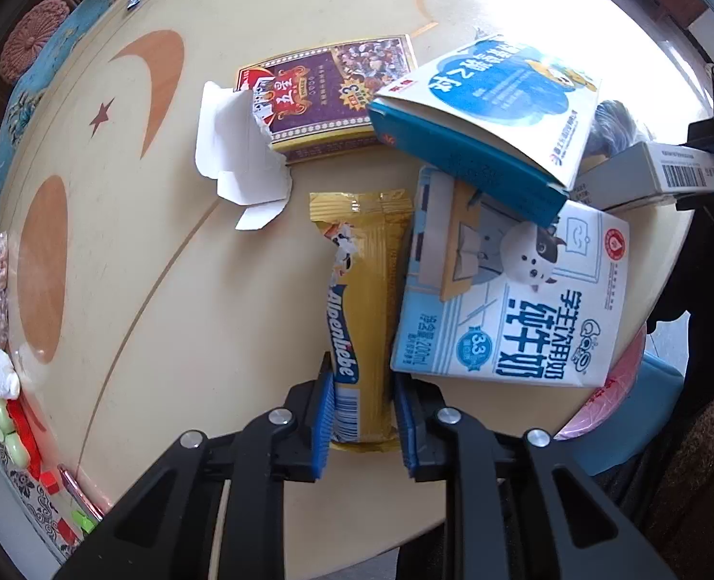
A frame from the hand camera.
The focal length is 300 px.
Point (486, 336) is how far from the camera, in centimeters?
8.1 cm.
Let me know the depth of the candy bar at (361, 317). Measure in centimeters.
9.8 cm.
Does point (336, 108) lie beyond 5 cm of the camera? (Y/N)
Y.
Depth check: which is nearer the camera, point (298, 44) or point (362, 283)?
Point (362, 283).
Distance from point (486, 336) to the candy bar at (361, 317), in centimeters?
4.1 cm.
Along the viewing direction, how far away is point (303, 346), in centimeters?
13.3 cm.
How far is point (337, 307) from where the picture was taken, in centimeters?
9.9 cm.
